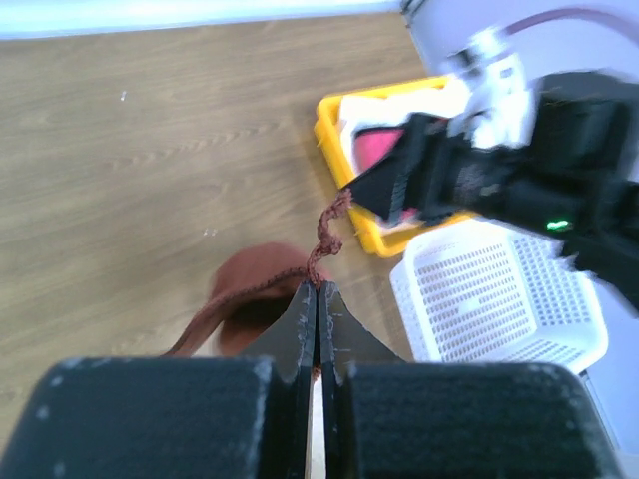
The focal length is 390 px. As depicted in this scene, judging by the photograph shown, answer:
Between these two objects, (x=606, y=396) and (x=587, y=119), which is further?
(x=606, y=396)

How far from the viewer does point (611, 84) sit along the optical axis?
228 millimetres

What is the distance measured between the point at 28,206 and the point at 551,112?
523 millimetres

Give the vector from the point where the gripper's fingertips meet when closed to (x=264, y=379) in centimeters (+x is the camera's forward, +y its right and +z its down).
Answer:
(-11.4, -0.3, -0.5)

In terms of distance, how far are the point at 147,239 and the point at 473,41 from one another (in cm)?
41.3

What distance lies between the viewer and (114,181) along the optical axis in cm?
48.4

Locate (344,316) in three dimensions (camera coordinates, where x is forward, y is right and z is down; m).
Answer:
(0.104, 0.006, 0.021)

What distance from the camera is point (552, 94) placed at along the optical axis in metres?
0.241

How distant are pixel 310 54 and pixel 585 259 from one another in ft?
1.773

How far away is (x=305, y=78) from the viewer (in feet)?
2.070

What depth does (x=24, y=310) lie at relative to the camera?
0.420m

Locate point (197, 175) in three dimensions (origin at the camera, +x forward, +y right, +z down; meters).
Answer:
(0.527, -0.168, -0.087)

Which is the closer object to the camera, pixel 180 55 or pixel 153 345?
pixel 153 345

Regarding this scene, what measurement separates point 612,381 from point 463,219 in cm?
45.4

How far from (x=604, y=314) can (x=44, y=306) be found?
0.843 metres

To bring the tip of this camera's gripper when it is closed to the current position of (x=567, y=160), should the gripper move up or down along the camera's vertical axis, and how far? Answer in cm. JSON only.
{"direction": "up", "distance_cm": 6.9}

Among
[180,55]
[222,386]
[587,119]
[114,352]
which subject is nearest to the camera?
[222,386]

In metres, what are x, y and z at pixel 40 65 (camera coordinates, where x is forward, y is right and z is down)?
(0.480, -0.348, -0.215)

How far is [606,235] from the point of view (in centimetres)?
24.4

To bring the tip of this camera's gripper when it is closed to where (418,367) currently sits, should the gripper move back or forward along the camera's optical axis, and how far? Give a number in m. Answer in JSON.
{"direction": "back", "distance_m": 0.116}

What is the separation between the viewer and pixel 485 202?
30.4 centimetres

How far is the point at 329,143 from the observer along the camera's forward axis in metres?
0.573

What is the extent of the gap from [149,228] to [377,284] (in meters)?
0.333

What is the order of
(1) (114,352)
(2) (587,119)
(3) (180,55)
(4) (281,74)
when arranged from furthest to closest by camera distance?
(4) (281,74) > (3) (180,55) > (1) (114,352) > (2) (587,119)

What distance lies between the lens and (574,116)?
0.236 metres

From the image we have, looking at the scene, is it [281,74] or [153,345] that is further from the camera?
[281,74]

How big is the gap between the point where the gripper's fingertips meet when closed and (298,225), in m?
0.422
